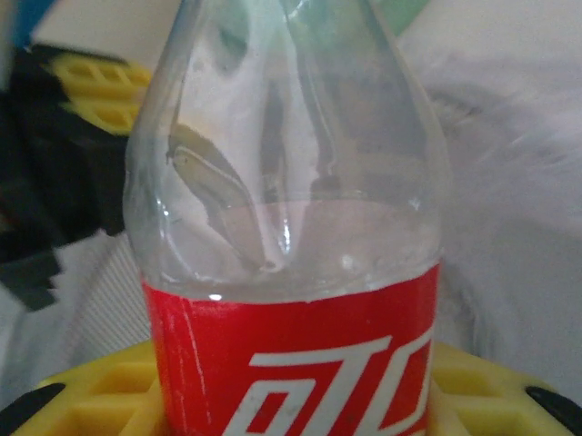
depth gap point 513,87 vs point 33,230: 10 inches.
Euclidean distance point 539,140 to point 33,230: 17 inches.
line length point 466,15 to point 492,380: 19 inches.
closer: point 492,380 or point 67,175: Point 492,380.
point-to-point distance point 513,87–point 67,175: 17 inches.
